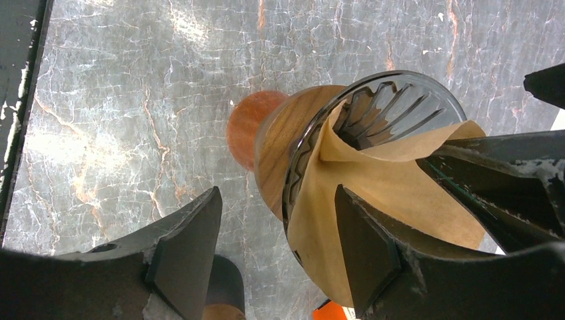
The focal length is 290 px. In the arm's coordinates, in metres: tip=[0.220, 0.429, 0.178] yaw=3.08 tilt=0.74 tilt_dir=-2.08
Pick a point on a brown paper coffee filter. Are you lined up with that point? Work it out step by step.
Brown paper coffee filter: at (377, 171)
Going straight down, the gripper lands at: (261, 178)
Gap right in the image: about 0.049 m
Gap up in the image: about 0.010 m
Image right, in the arm's axes = (cos(yaw), sin(yaw)) = (cos(3.08), sin(3.08)) = (-0.998, 0.062)
Image up, in the arm's axes = (-sin(yaw), cos(yaw)) = (-0.062, -0.998)
Move = gap right * image right + gap up * image up = 0.049 * (-0.998, 0.062) + 0.010 * (-0.062, -0.998) = (-0.050, -0.007) m
Goal = tip + move = (0.220, 0.429) + (-0.050, -0.007) = (0.170, 0.422) m
Length of the move = sqrt((-0.050)^2 + (-0.007)^2) = 0.050 m
Lined up (within 0.02 m)? 0.050 >= 0.02, so no
